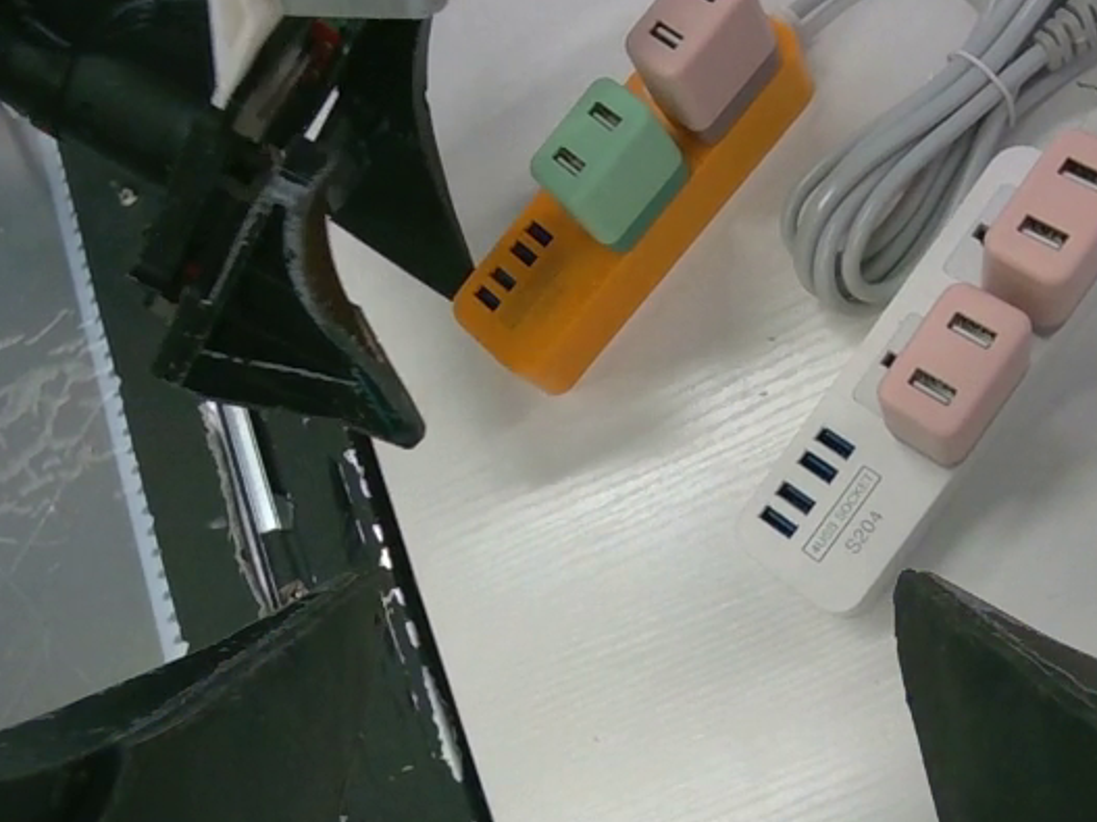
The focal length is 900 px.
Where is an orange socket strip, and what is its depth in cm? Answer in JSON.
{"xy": [550, 296], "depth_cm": 33.3}
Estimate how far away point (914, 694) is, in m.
0.138
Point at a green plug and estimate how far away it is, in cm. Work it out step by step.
Location: (610, 171)
Edge pixels: (562, 121), (663, 208)
Size in pixels = sqrt((663 - 562)^2 + (208 - 121)^2) = 133 px
Physical size: about 4.6 cm
Depth = focal length * physical size / size in pixels = 900 * 4.6 / 133 = 31.1 cm
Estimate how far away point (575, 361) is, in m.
0.345
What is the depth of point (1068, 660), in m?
0.102
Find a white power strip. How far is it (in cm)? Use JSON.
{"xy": [831, 531], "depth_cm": 28.7}
